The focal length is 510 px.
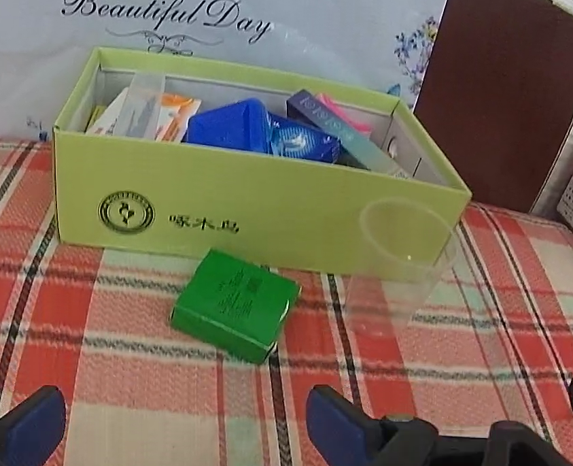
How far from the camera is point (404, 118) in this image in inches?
17.34

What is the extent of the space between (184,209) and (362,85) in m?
0.228

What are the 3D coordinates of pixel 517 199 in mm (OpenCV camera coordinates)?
(282, -43, 566)

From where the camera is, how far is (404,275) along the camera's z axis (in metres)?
0.284

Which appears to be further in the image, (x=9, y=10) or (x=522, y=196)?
(x=522, y=196)

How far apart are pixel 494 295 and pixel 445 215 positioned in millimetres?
118

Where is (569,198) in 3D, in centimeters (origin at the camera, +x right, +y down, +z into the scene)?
(36.4, -4.8, 57.2)

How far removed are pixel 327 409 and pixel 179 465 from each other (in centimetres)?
13.3

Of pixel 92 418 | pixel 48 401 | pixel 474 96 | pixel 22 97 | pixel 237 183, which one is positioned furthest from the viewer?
pixel 474 96

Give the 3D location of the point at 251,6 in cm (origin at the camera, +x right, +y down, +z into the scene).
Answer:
(-2.3, -18.9, 39.2)

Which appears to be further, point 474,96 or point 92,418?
point 474,96

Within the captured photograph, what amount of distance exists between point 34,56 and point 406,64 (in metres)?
0.333

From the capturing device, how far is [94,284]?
299 millimetres

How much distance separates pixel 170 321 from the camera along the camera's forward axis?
0.295 metres

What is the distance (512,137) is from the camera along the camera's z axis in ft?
1.684

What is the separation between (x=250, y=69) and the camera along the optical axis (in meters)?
0.422

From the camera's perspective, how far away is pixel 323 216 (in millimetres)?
333

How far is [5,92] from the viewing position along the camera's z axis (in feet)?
1.290

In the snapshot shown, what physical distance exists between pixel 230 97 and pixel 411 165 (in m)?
0.167

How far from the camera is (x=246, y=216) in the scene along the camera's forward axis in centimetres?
32.6

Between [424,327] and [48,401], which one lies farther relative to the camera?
[424,327]

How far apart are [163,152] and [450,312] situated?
247 millimetres

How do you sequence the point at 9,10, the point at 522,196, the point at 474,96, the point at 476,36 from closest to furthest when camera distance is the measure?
the point at 9,10
the point at 476,36
the point at 474,96
the point at 522,196
